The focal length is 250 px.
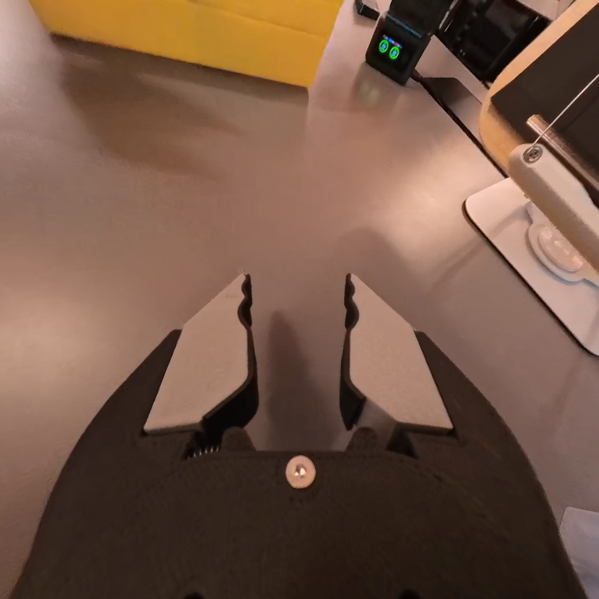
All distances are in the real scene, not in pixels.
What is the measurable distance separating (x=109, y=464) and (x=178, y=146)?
0.830 ft

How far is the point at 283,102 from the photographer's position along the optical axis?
0.963 ft

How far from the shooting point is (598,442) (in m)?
0.223

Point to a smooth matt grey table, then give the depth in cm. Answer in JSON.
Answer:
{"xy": [194, 194], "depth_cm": 21.1}

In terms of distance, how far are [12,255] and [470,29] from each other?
0.877m

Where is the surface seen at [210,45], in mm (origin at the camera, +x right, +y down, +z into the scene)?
(-86, -247, 244)

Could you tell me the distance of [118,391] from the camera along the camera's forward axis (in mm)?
69

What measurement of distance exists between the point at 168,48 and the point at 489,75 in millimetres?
2156

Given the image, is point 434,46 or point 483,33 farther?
point 483,33

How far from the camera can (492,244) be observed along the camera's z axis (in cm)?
29.5

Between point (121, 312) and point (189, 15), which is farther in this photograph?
point (189, 15)

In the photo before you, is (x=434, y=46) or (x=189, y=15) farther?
(x=434, y=46)

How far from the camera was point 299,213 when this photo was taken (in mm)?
234

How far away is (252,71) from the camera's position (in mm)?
280

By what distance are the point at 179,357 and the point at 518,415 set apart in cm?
27.0

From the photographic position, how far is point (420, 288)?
238mm

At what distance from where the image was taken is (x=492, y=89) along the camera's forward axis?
22.0cm

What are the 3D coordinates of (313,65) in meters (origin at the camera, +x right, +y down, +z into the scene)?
(0.016, -0.274, 0.294)
